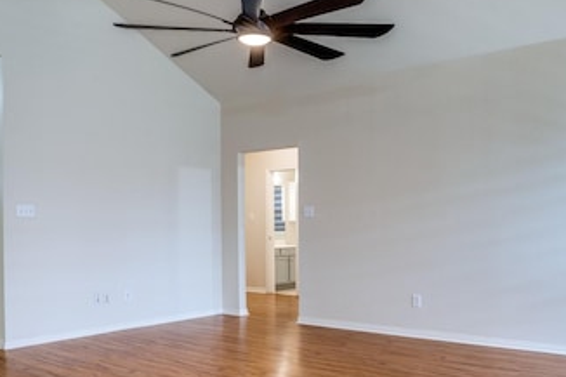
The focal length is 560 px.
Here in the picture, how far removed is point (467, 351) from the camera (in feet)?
15.7

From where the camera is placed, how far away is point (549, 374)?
399cm

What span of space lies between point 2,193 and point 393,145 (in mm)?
3760

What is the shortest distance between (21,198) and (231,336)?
7.85ft

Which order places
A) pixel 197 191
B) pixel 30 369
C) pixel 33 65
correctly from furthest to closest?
pixel 197 191, pixel 33 65, pixel 30 369

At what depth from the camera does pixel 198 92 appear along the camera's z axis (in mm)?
7139

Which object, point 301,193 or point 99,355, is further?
point 301,193

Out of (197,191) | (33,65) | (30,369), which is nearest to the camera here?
(30,369)

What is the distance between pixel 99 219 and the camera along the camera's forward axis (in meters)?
6.02

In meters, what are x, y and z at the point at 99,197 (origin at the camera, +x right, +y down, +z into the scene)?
(-1.91, 0.11, 6.03)

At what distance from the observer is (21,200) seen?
17.8ft

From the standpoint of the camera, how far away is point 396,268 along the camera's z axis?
5.67 meters

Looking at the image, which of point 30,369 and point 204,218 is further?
point 204,218

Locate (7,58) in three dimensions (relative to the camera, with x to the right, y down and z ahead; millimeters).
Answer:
(-2524, -1181, 5469)

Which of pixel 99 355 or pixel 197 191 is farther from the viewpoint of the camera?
pixel 197 191

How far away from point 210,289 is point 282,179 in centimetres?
308

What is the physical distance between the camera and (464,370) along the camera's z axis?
4175 mm

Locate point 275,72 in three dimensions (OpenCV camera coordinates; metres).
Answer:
(-0.07, -1.26, 6.30)

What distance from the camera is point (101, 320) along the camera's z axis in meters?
5.95

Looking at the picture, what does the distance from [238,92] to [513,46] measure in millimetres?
3257

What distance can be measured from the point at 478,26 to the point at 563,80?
865 millimetres

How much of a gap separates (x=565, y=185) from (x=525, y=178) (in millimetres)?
345

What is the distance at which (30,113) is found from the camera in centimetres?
557
